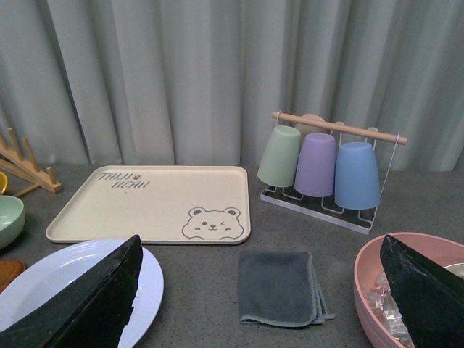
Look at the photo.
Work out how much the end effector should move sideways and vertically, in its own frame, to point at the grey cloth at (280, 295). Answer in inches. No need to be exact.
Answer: right: 2, then down: 11
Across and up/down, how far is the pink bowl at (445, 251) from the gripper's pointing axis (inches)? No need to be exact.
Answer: right: 11, then down: 8
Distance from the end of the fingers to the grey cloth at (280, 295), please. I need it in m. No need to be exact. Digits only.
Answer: 0.36
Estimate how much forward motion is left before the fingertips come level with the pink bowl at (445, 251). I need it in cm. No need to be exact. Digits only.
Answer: 21
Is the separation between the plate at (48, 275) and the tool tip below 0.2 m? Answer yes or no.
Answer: No.
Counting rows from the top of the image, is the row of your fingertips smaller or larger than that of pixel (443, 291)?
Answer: Smaller.
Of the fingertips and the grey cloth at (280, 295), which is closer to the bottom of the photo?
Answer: The grey cloth at (280, 295).
